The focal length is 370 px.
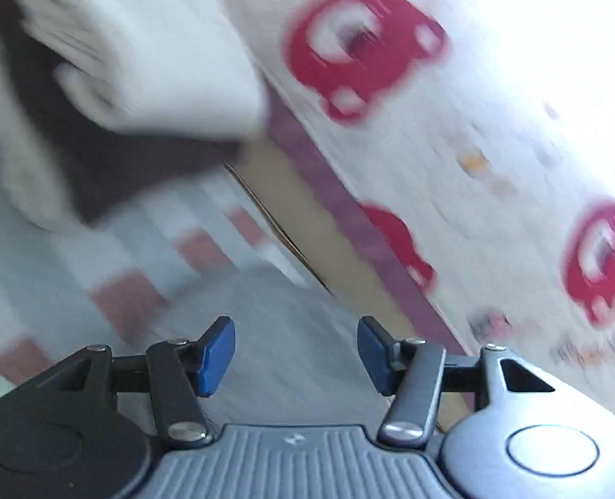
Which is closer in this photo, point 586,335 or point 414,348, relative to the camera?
point 414,348

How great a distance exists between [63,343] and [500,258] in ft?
1.922

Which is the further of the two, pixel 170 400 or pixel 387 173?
pixel 387 173

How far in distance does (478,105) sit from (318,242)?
33.7 cm

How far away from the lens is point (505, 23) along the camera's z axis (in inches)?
17.77

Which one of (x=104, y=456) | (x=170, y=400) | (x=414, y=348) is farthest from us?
(x=414, y=348)

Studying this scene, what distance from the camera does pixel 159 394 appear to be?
0.238 ft

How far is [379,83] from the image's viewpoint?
1.676 feet

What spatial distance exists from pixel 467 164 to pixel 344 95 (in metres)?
0.214

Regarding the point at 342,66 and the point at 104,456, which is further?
the point at 342,66

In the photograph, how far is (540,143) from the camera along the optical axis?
0.487 m

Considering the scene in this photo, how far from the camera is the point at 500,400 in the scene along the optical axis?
0.066 meters

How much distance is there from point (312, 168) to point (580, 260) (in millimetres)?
486

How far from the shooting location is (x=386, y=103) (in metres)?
0.516

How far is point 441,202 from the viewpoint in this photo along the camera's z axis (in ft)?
1.757

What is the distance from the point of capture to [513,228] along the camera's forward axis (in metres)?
0.523

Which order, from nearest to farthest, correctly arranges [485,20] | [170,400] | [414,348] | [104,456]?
1. [104,456]
2. [170,400]
3. [414,348]
4. [485,20]

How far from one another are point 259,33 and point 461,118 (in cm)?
34.4

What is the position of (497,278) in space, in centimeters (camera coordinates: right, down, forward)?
(31.0, 4.5, 54.5)

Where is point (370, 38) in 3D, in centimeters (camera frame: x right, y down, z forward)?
(9.9, -32.5, 49.8)

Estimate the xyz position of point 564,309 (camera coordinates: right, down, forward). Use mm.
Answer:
(456, 101, 531)

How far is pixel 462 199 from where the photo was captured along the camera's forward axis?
0.529m

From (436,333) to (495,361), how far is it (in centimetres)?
54.1
